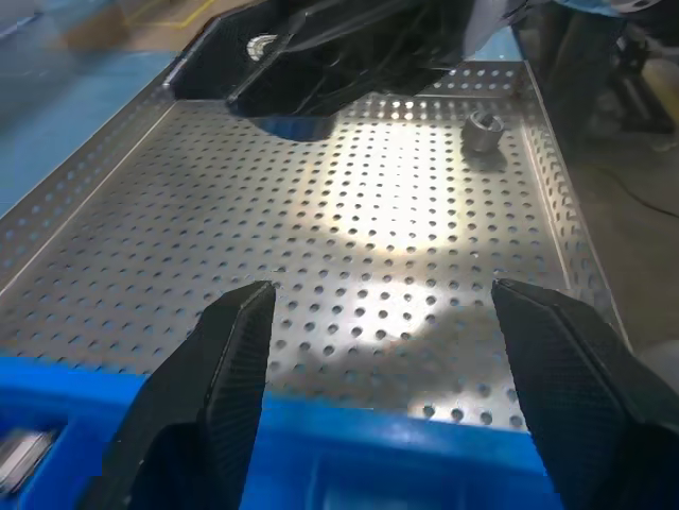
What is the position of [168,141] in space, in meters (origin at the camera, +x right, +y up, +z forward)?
(-0.176, 0.122, 0.429)

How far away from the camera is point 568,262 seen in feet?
0.906

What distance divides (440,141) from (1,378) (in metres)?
0.367

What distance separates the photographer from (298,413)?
6.60 inches

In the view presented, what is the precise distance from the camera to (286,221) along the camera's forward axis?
0.330 meters

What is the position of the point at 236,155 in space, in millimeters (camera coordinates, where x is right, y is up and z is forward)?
(-98, 100, 402)

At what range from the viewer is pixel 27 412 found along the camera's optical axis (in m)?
0.192

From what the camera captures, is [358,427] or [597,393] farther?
[358,427]

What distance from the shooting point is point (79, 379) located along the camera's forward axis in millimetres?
180

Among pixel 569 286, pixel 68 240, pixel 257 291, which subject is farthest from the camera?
pixel 68 240

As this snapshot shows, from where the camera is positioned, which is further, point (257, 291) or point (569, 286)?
point (569, 286)

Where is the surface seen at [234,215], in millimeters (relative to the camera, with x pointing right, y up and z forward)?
(-84, 36, 339)

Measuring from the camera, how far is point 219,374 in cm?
6.8

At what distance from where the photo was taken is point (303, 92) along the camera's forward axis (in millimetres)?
103

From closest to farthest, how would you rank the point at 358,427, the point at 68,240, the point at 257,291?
the point at 257,291 < the point at 358,427 < the point at 68,240

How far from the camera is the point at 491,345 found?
240mm

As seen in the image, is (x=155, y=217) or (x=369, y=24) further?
(x=155, y=217)

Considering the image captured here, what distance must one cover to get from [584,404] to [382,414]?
10.8 cm

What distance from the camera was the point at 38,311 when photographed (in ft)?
0.929

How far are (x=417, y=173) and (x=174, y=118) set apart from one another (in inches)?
11.23

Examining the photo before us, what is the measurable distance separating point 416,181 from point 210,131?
0.229m

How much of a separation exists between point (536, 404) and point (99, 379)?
0.176m

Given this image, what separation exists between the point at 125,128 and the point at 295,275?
0.264 metres
